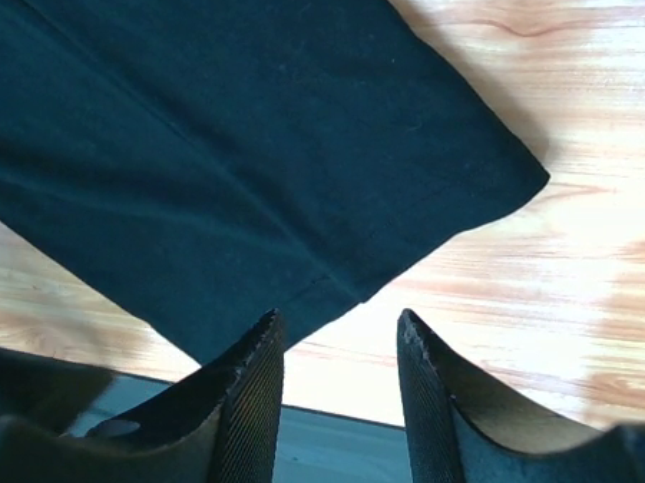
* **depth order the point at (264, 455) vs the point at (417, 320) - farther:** point at (417, 320)
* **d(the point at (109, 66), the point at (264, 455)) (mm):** 197
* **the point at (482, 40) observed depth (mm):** 190
